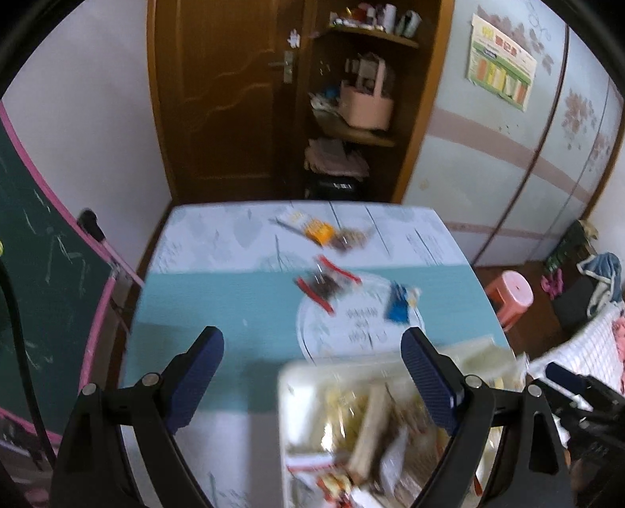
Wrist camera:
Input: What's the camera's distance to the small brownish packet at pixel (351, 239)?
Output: It's about 437 mm away.
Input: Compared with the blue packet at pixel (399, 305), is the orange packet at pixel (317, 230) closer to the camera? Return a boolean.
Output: False
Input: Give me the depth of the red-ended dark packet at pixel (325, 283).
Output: About 389 mm.
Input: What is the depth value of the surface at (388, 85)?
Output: 764 mm.
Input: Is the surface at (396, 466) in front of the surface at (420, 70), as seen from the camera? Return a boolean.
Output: True
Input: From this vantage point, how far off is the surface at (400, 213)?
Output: That's 572 mm.
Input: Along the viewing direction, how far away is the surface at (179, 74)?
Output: Depth: 941 mm.
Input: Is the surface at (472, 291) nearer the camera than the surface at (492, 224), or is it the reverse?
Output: The surface at (472, 291) is closer.
